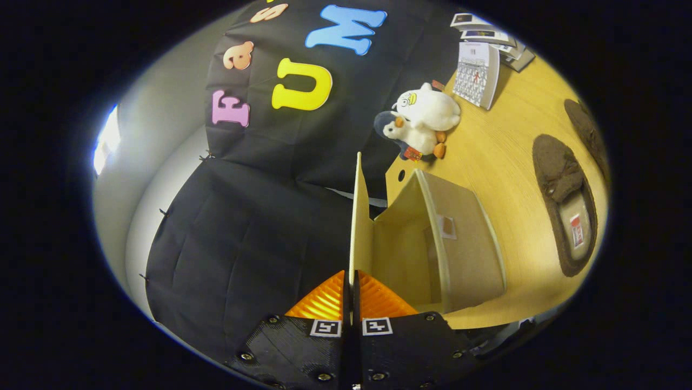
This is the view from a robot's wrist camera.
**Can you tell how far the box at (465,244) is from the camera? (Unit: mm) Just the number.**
200

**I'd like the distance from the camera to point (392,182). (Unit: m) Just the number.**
0.814

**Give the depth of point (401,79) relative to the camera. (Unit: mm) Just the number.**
551

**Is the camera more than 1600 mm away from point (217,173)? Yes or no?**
no

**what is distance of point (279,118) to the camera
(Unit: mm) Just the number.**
743

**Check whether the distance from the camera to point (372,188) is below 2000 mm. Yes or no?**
yes

